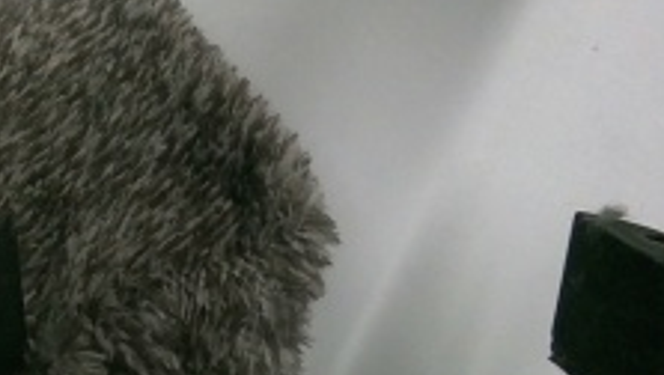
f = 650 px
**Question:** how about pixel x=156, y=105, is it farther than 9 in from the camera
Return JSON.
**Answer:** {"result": false}

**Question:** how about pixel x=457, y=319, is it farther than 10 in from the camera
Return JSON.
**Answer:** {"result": false}

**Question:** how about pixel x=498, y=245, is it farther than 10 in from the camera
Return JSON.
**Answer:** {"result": false}

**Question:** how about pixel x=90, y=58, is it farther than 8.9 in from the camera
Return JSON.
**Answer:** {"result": false}

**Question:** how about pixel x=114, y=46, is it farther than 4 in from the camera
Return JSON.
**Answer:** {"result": true}

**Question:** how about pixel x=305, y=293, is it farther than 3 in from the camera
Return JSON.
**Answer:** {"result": true}

